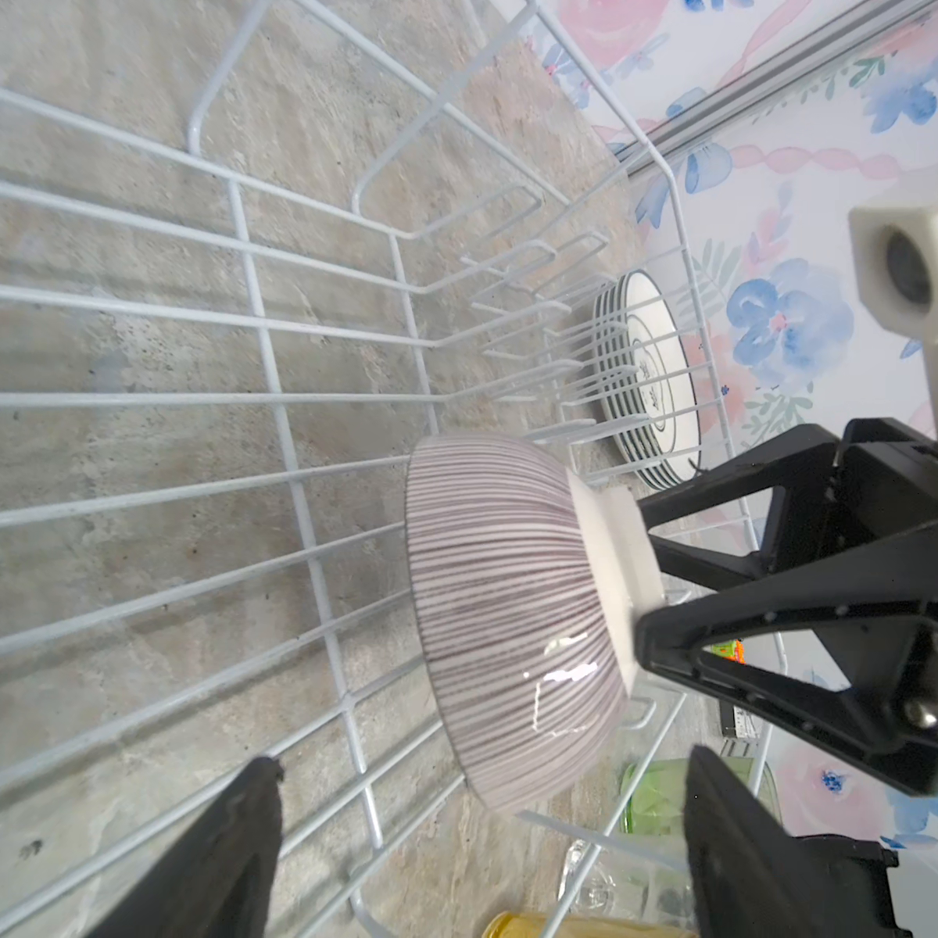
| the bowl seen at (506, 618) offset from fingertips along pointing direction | 3.7 centimeters |
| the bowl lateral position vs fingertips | 0.9 centimeters right |
